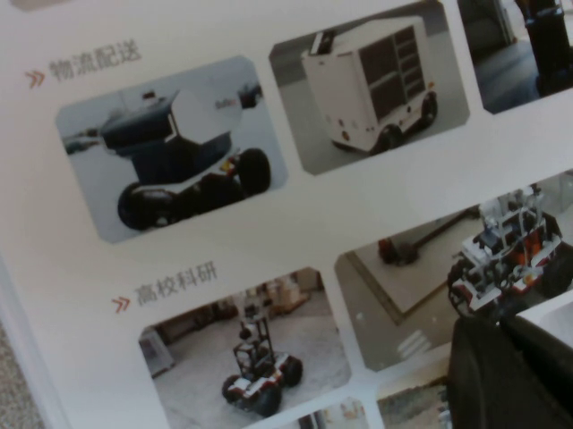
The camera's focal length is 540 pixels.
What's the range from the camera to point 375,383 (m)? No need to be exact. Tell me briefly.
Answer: The camera sees point 375,383 at a depth of 0.12 m.
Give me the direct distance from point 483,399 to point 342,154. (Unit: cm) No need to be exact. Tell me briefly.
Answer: The distance from point 483,399 to point 342,154 is 6 cm.
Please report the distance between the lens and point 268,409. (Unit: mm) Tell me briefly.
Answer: Point 268,409 sits 116 mm from the camera.
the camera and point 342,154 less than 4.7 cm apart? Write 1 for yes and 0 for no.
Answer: 0
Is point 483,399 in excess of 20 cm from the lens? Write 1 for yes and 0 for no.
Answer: 0
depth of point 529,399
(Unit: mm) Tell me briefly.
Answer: From the viewpoint of this photo, point 529,399 is 79 mm away.
